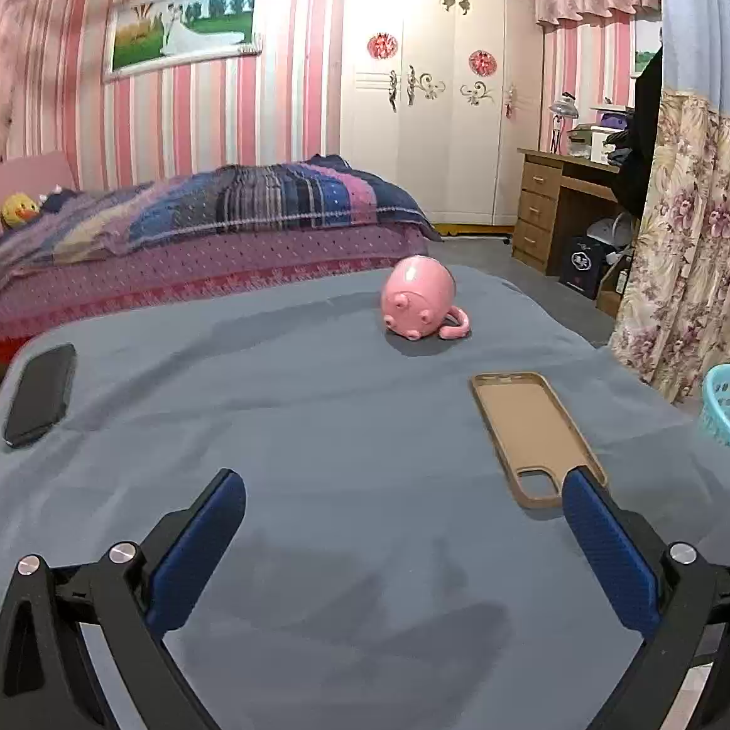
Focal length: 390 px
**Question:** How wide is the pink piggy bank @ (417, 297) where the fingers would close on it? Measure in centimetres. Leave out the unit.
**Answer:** 8.0

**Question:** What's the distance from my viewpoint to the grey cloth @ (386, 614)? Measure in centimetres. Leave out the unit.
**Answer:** 17.6

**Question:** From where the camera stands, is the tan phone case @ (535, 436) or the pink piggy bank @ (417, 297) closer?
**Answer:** tan phone case

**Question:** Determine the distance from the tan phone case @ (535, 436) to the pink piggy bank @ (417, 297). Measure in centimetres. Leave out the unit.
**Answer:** 18.3

